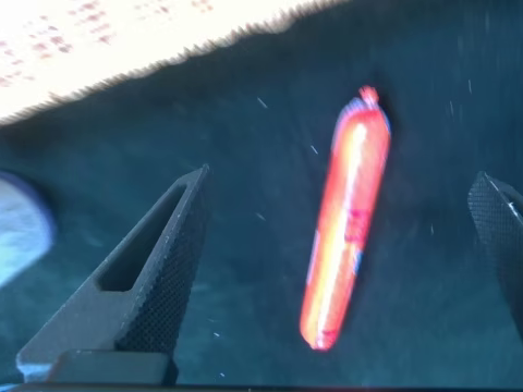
What's the camera depth reading for the sausage, in cm? A rough figure will do. Reply in plain English.
The sausage appears at a camera distance of 20 centimetres.

The sausage width, in cm? A rough figure will do. Reply in plain English.
The span of the sausage from edge to edge is 3 centimetres.

